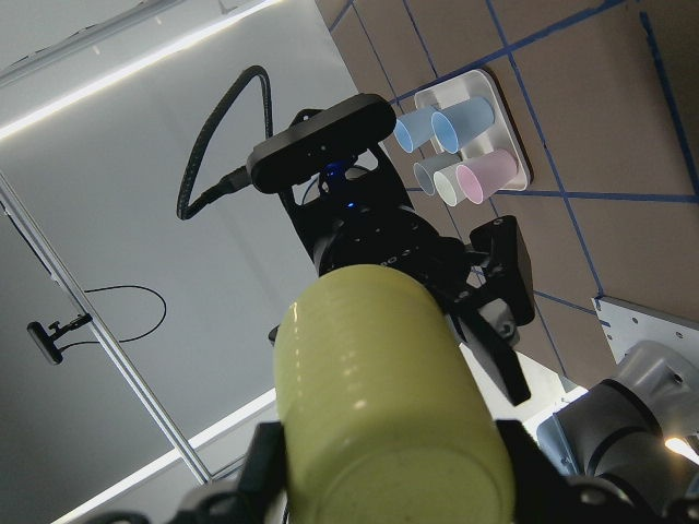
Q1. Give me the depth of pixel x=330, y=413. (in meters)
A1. Approx. 0.124 meters

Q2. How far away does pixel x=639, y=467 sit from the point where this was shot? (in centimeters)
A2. Approx. 60.6 centimeters

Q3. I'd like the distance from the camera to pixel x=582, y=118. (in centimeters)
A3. Approx. 67.3 centimeters

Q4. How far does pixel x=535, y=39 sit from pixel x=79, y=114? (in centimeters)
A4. Approx. 157.1 centimeters

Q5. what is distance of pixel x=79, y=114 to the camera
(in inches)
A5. Approx. 67.3 inches

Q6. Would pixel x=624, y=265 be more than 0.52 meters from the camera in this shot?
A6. Yep

